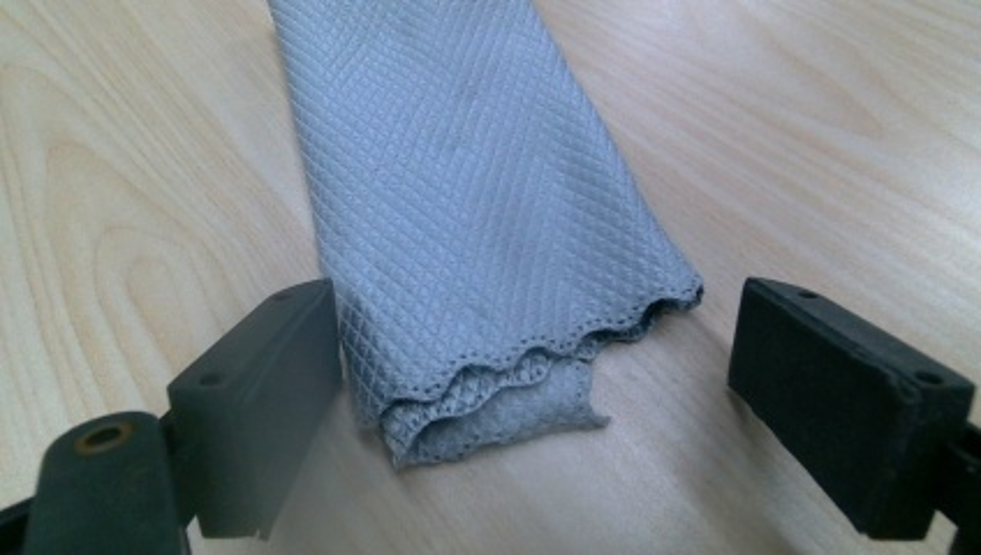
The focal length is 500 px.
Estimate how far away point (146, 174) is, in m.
0.130
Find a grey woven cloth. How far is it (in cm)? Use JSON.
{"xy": [503, 260], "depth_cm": 10.5}
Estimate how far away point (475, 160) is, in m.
0.118
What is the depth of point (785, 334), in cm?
7.5
